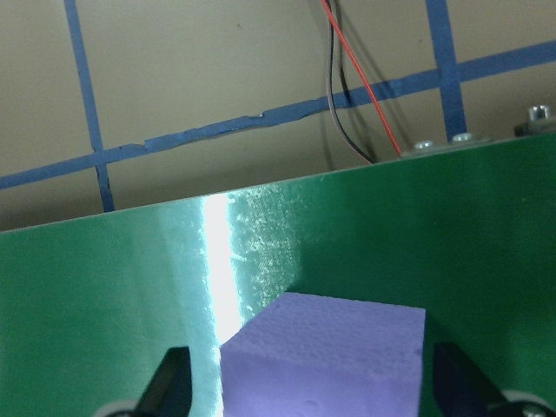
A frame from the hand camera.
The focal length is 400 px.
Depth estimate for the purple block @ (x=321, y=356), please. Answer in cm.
12.7 centimeters.
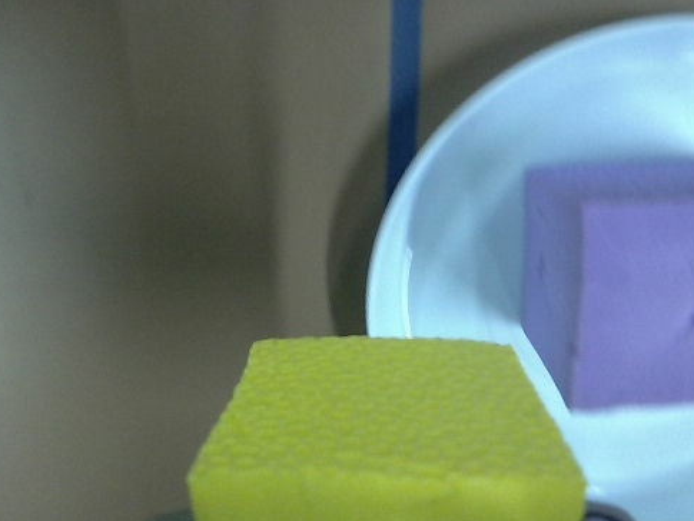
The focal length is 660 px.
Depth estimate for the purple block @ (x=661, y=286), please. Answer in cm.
18.7 centimeters.
